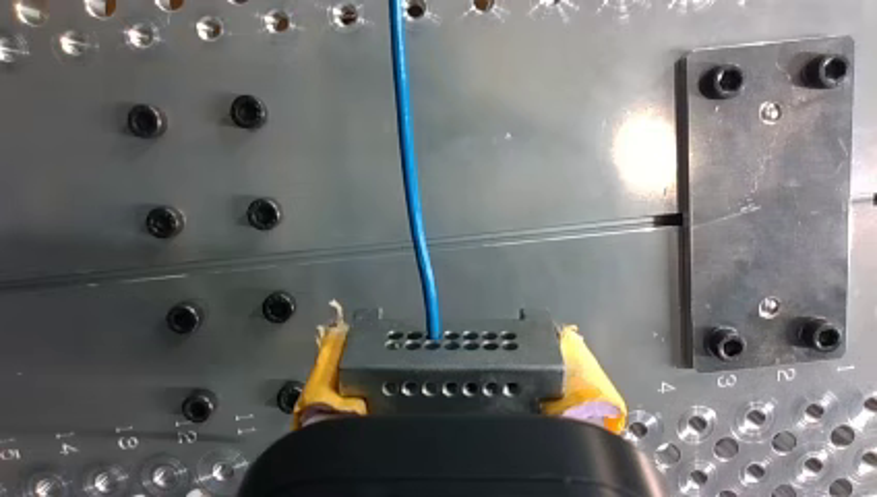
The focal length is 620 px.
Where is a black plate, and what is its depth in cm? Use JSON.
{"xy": [764, 203], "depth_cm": 19.2}
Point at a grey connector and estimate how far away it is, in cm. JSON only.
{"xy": [449, 348], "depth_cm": 11.8}
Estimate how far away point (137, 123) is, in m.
0.186
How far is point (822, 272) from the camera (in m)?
0.196
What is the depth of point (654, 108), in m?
0.189
